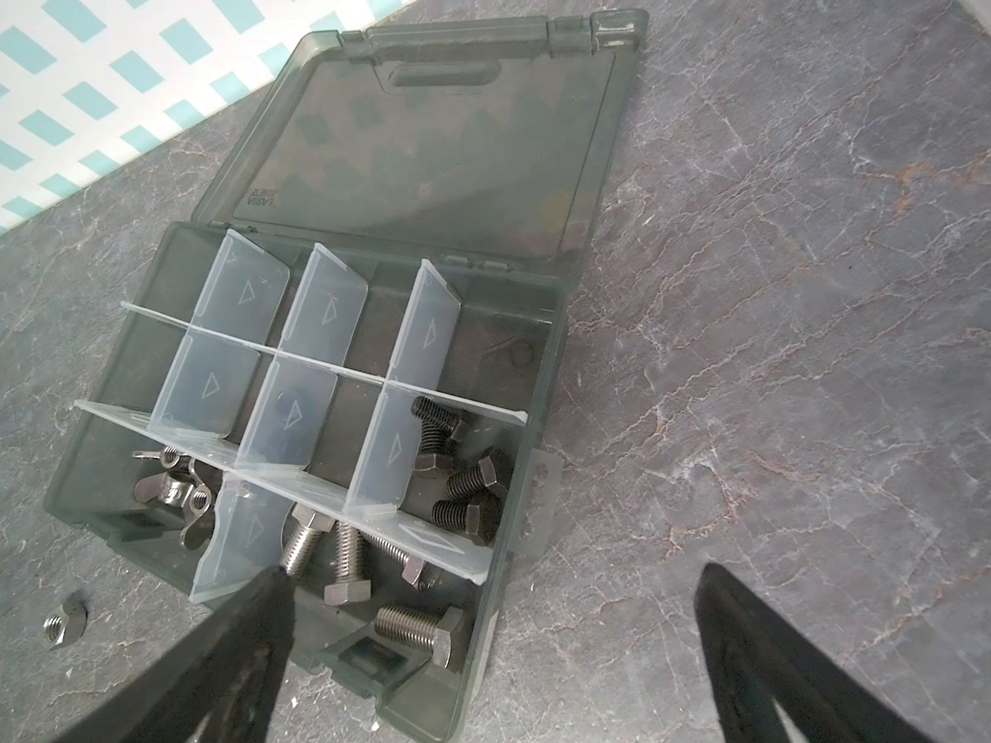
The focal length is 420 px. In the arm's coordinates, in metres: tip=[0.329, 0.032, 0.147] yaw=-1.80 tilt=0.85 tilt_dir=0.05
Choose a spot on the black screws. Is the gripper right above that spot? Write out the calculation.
Black screws: at (463, 478)
Going straight down, the gripper lands at: (568, 549)
Offset right in the image ≈ -0.052 m
Offset up in the image ≈ 0.033 m
Image right, in the arm's axes = (cos(yaw), sin(yaw)) = (cos(-1.80), sin(-1.80)) = (-0.227, -0.974)
Image up, in the arm's axes = (-sin(yaw), cos(yaw)) = (0.974, -0.227)
Move = offset right × image right + offset up × image up = -0.052 × (-0.227, -0.974) + 0.033 × (0.974, -0.227) = (0.044, 0.043) m
Goal = tip + move = (0.329, 0.032) + (0.044, 0.043) = (0.373, 0.075) m
Length of the move = √(0.044² + 0.043²) = 0.062 m
Lined up (within 0.02 m)? 0.062 ≥ 0.02, so no
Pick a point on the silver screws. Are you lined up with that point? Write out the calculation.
Silver screws: at (346, 562)
Going straight down, the gripper lands at: (568, 549)
Offset right in the image ≈ -0.119 m
Offset up in the image ≈ -0.007 m
Image right, in the arm's axes = (cos(yaw), sin(yaw)) = (cos(-1.80), sin(-1.80)) = (-0.227, -0.974)
Image up, in the arm's axes = (-sin(yaw), cos(yaw)) = (0.974, -0.227)
Move = offset right × image right + offset up × image up = -0.119 × (-0.227, -0.974) + (-0.007) × (0.974, -0.227) = (0.020, 0.117) m
Goal = tip + move = (0.329, 0.032) + (0.020, 0.117) = (0.349, 0.149) m
Length of the move = √(0.020² + 0.117²) = 0.119 m
Lined up (within 0.02 m)? 0.119 ≥ 0.02, so no
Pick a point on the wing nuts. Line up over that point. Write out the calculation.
Wing nuts: at (172, 492)
Going straight down, the gripper lands at: (568, 549)
Offset right in the image ≈ -0.258 m
Offset up in the image ≈ 0.030 m
Image right, in the arm's axes = (cos(yaw), sin(yaw)) = (cos(-1.80), sin(-1.80)) = (-0.227, -0.974)
Image up, in the arm's axes = (-sin(yaw), cos(yaw)) = (0.974, -0.227)
Move = offset right × image right + offset up × image up = -0.258 × (-0.227, -0.974) + 0.030 × (0.974, -0.227) = (0.088, 0.244) m
Goal = tip + move = (0.329, 0.032) + (0.088, 0.244) = (0.417, 0.276) m
Length of the move = √(0.088² + 0.244²) = 0.259 m
Lined up to begin with (within 0.02 m)? 0.259 ≥ 0.02, so no
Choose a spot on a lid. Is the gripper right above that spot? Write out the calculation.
Lid: at (456, 148)
Going straight down, the gripper lands at: (568, 549)
Offset right in the image ≈ -0.063 m
Offset up in the image ≈ 0.253 m
Image right, in the arm's axes = (cos(yaw), sin(yaw)) = (cos(-1.80), sin(-1.80)) = (-0.227, -0.974)
Image up, in the arm's axes = (-sin(yaw), cos(yaw)) = (0.974, -0.227)
Move = offset right × image right + offset up × image up = -0.063 × (-0.227, -0.974) + 0.253 × (0.974, -0.227) = (0.261, 0.004) m
Goal = tip + move = (0.329, 0.032) + (0.261, 0.004) = (0.590, 0.036) m
Length of the move = √(0.261² + 0.004²) = 0.261 m
Lined up (within 0.02 m)? 0.261 ≥ 0.02, so no
